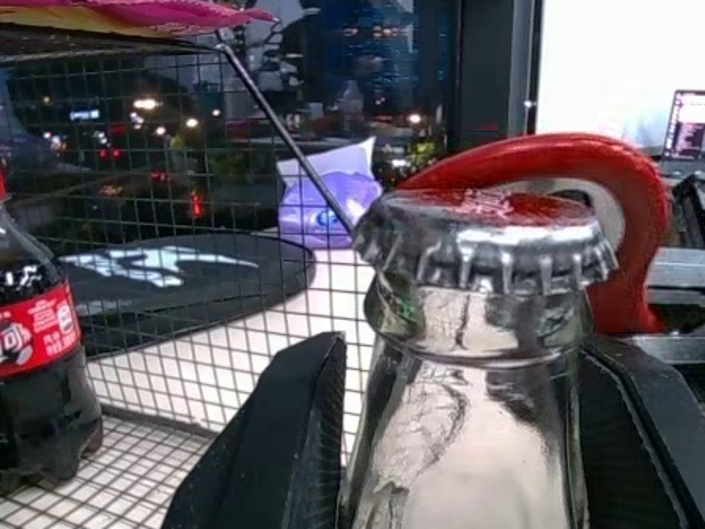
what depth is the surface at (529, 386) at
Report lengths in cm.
I'd estimate 8.0 centimetres.
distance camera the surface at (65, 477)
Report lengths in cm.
Approximately 32.2 centimetres.
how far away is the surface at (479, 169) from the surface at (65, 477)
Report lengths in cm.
Just about 30.7 centimetres.
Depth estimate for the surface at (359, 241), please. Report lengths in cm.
Roughly 8.7 centimetres from the viewpoint.
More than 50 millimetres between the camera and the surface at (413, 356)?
yes
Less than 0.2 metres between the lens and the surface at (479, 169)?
yes
